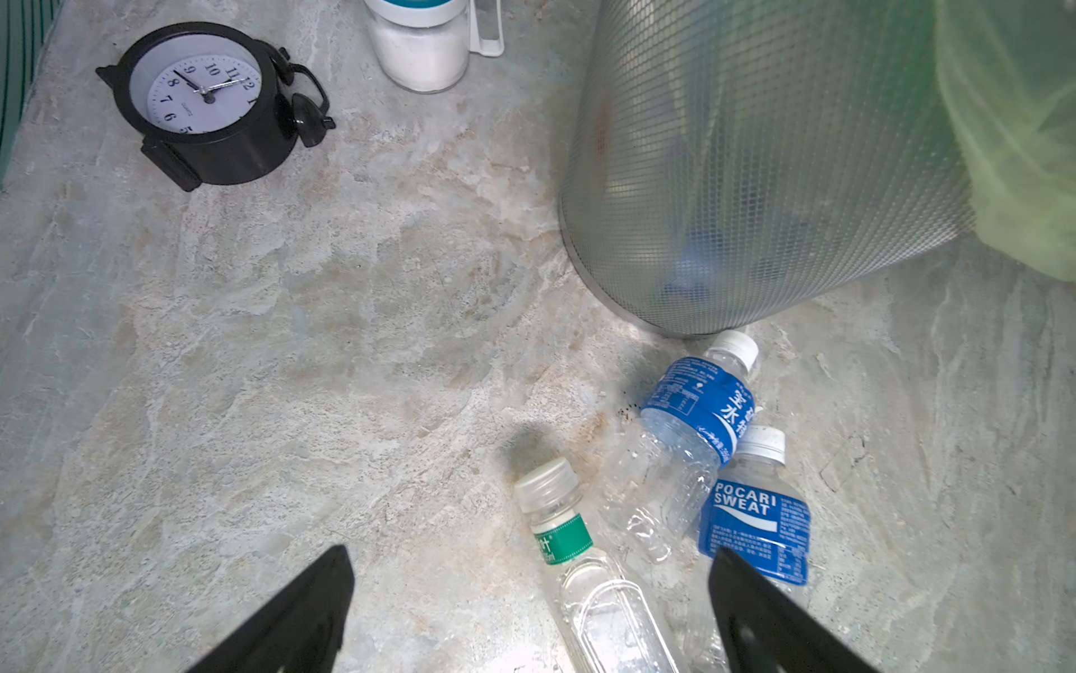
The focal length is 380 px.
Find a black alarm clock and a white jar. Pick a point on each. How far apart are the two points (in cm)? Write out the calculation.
Black alarm clock: at (196, 82), depth: about 28.5 cm
White jar: at (423, 33), depth: about 29.5 cm
Difference across the image: about 17.4 cm
Depth difference = 29.5 - 28.5 = 1.0 cm
Distance = sqrt(difference across the image^2 + depth difference^2) = sqrt(17.4^2 + 1.0^2) = 17.4 cm
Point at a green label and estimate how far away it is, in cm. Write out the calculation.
Location: (562, 543)
Opposite edges: (542, 552), (587, 530)
Apparent size = sqrt((587 - 542)^2 + (552 - 530)^2) = 50 px
Actual size: about 3.0 cm
Distance from the camera = focal length * actual size / apparent size = 380 * 3.0 / 50 = 22.8 cm
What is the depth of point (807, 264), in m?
0.193
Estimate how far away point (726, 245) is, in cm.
20.3
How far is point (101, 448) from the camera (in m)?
0.244
